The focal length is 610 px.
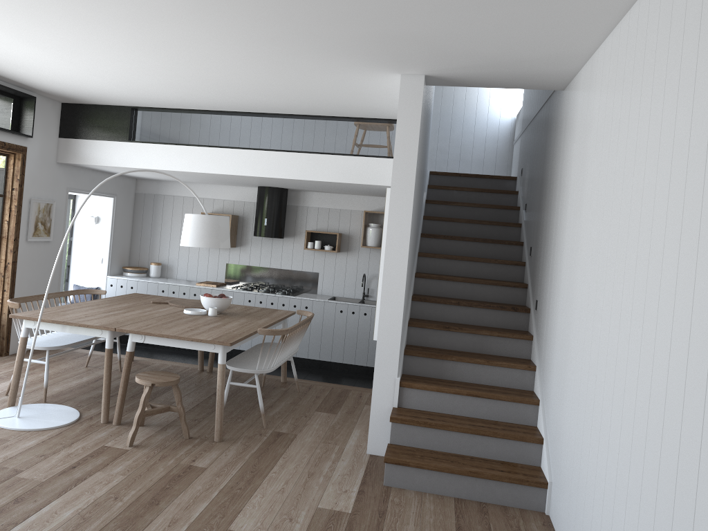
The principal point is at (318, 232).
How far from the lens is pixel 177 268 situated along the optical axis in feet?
28.9

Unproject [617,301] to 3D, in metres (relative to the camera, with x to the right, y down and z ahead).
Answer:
(1.35, 0.31, 2.77)

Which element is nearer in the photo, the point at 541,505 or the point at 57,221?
the point at 541,505

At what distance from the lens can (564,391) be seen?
3.67m

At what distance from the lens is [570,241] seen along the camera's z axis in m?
3.90

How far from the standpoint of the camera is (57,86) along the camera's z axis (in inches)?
242

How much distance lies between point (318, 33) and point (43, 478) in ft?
10.4

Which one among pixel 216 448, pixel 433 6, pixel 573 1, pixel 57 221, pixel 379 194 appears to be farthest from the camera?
pixel 379 194

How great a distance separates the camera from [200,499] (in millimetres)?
3584

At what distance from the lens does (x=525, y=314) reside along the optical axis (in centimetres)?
516

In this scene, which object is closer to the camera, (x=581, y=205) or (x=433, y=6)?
(x=433, y=6)

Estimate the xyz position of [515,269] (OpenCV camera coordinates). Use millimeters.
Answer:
(1839, 348, 5709)

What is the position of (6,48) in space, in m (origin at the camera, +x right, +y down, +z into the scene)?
(-2.47, -1.45, 4.82)

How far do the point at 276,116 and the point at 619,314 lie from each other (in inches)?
182

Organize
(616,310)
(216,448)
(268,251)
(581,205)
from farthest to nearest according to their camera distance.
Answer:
(268,251), (216,448), (581,205), (616,310)

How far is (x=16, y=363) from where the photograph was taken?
16.1ft

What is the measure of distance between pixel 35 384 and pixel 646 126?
531cm

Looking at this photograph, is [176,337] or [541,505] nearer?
[541,505]

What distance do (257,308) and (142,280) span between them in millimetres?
2511

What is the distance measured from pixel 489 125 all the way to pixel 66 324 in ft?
18.7

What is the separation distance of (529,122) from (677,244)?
4560 mm

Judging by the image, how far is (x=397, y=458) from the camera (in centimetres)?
400

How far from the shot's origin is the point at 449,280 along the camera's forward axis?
555 cm
